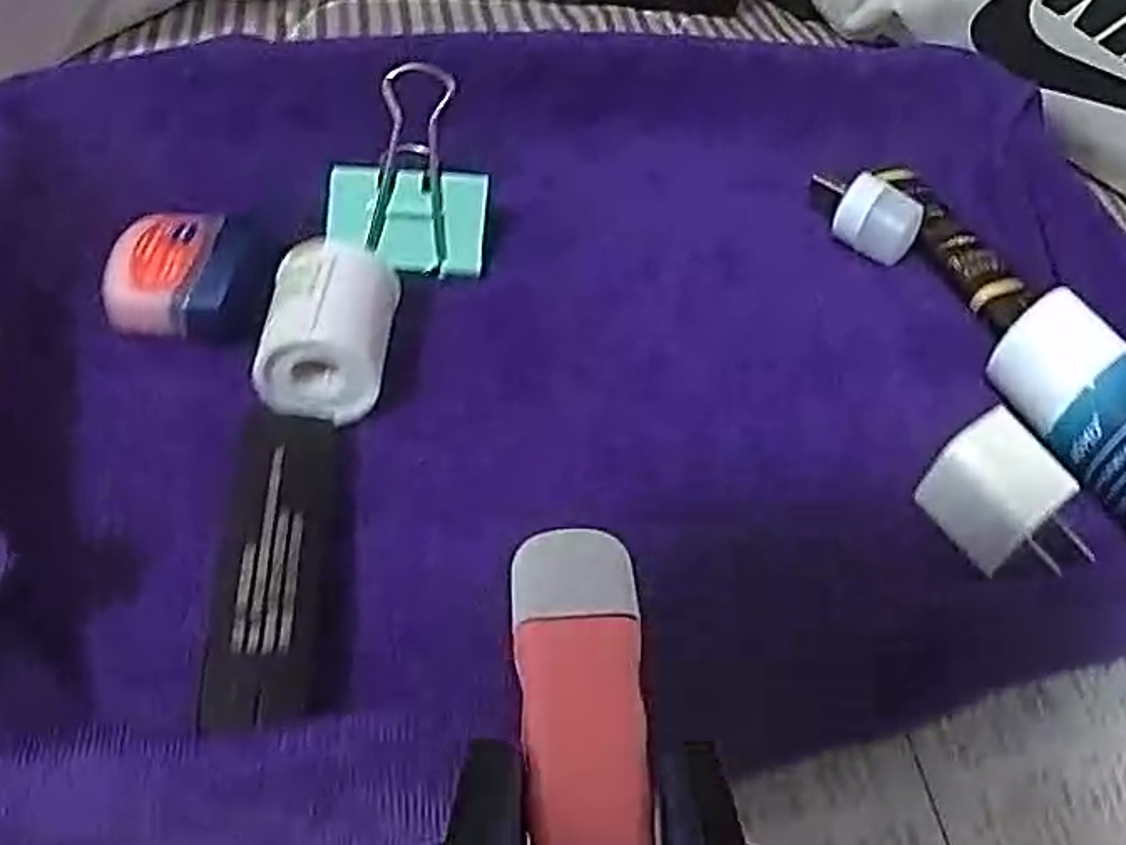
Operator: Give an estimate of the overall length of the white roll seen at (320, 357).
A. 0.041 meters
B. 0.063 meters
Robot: A.
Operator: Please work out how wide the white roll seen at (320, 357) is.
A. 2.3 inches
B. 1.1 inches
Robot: B.
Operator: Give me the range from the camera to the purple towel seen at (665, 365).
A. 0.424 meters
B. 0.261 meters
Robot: B.
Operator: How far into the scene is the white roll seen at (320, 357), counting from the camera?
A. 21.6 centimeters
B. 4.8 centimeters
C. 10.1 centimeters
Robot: A.
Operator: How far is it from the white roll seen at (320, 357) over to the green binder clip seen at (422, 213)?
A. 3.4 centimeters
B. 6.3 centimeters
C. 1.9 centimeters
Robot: B.
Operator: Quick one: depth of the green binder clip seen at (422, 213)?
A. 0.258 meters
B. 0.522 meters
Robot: A.
